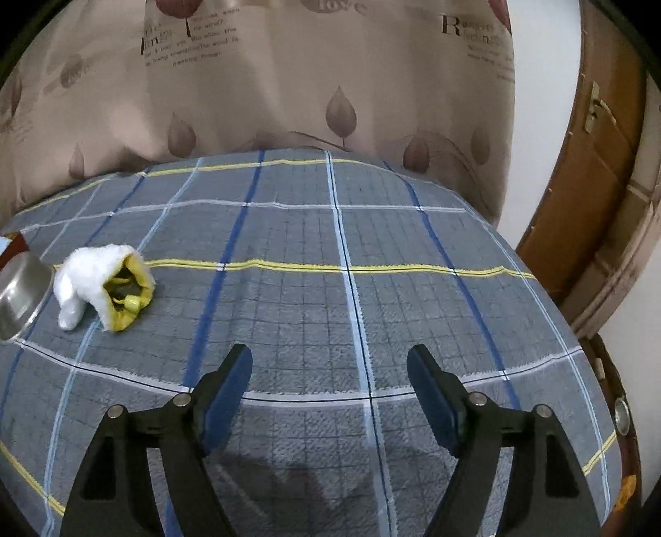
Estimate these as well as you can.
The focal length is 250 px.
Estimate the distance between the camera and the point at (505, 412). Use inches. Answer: Around 2.4 inches
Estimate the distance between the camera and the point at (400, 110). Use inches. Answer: Around 14.0 inches
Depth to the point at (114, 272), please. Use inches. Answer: Around 4.7 inches
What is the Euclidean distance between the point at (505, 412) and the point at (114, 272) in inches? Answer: Around 8.2 inches
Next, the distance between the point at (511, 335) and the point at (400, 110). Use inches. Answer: Around 15.2 inches
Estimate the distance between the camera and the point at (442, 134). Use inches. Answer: Around 15.0 inches
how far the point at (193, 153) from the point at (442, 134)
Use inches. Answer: Around 17.5 inches
